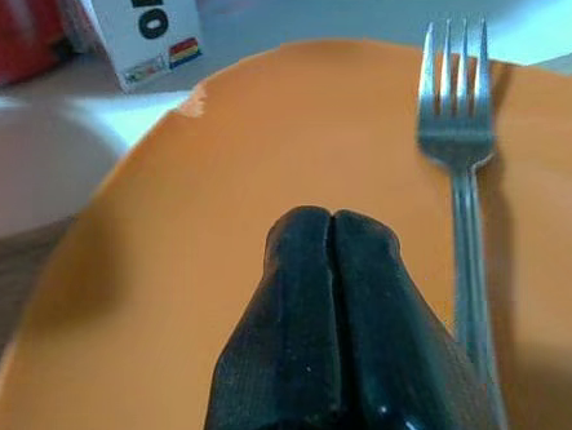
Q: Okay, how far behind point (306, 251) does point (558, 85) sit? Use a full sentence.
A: Relative to the camera, point (558, 85) is deeper than point (306, 251) by 0.093 m.
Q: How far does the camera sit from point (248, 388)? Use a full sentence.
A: The camera is separated from point (248, 388) by 0.061 m.
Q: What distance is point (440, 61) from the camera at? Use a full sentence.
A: From the viewpoint of this photo, point (440, 61) is 0.186 m away.
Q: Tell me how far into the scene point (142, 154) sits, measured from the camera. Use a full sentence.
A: Looking through the camera, point (142, 154) is about 0.179 m away.
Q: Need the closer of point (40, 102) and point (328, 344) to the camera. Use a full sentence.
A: Looking at point (40, 102) and point (328, 344), what sits nearer the lens is point (328, 344).
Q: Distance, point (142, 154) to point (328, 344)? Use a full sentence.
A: A string stretched from point (142, 154) to point (328, 344) would measure 0.134 m.
